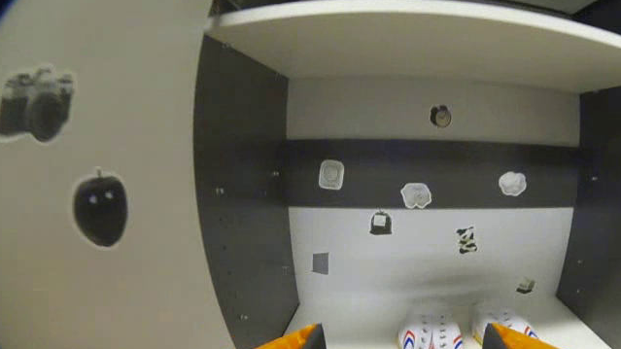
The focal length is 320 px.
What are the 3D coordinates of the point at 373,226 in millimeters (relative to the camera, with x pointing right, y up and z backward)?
(99, -96, -483)

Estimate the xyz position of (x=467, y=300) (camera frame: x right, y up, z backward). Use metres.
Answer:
(0.267, -0.259, -0.457)

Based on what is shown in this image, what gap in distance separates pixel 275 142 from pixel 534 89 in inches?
16.98

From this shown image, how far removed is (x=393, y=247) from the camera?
0.479 metres

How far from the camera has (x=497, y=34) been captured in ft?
0.709

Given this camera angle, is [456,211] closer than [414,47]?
No

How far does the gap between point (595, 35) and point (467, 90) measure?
272 mm

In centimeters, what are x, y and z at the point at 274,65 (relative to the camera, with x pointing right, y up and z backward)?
(-5.7, 16.5, -40.0)

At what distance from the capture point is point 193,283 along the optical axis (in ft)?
0.706

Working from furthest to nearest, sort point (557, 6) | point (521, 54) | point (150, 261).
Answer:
point (557, 6) > point (521, 54) > point (150, 261)

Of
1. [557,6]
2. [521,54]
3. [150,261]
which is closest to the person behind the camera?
[150,261]

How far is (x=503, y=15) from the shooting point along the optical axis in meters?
0.183

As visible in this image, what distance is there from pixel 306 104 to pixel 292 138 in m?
0.065

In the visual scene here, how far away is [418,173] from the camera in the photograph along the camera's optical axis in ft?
1.510

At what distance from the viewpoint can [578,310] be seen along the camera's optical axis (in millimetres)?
321

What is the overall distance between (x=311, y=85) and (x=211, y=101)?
24.1cm

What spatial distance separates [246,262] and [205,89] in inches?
8.56

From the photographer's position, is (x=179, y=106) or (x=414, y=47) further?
(x=414, y=47)

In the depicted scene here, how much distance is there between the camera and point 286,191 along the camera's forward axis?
1.662ft

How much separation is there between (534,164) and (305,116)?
39.0 centimetres

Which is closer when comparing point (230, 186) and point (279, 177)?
point (230, 186)

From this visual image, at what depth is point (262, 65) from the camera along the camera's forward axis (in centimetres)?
39.1

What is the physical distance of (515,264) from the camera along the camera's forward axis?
1.414 feet
